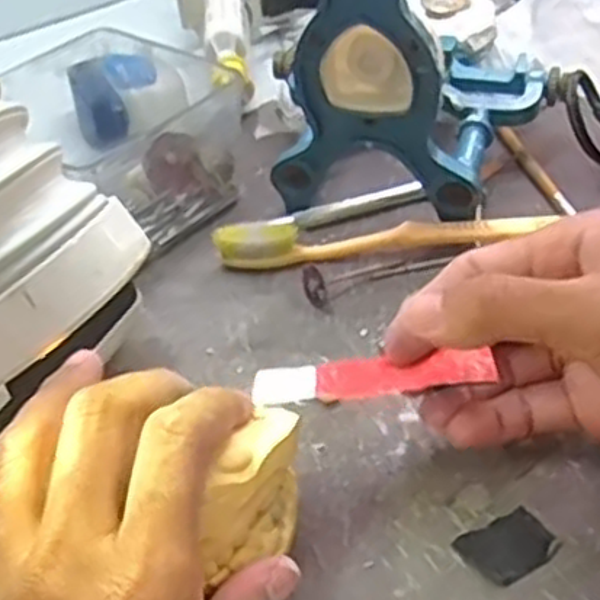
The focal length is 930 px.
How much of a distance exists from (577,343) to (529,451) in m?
0.075

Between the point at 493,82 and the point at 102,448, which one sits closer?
the point at 102,448

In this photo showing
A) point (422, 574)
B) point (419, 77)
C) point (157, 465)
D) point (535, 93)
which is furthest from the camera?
point (535, 93)

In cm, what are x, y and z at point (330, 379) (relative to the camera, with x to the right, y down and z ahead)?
(1.0, 2.5, 28.9)

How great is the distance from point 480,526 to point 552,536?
0.023m

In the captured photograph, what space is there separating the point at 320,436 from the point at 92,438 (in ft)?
0.357

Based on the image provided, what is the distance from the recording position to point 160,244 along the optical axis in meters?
0.413

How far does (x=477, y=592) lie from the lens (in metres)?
0.274

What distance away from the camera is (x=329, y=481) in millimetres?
309

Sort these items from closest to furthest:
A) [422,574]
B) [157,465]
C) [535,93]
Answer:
[157,465]
[422,574]
[535,93]

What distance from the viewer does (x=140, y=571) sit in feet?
0.701

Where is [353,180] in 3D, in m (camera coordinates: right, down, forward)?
(0.026, -0.058, 0.455)

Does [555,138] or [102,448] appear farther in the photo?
[555,138]

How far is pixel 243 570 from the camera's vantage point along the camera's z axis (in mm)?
249

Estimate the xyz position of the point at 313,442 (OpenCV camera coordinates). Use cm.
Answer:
(0.5, 5.0, 32.4)

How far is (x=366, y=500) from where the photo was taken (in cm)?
30.1

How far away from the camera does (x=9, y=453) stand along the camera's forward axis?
0.249 m

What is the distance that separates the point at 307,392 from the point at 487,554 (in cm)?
7.5

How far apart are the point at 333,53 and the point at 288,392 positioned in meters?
0.160

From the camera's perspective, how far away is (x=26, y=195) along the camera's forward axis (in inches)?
7.83

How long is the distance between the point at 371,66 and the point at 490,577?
0.206m

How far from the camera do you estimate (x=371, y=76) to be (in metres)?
0.379

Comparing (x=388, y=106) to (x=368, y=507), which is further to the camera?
(x=388, y=106)
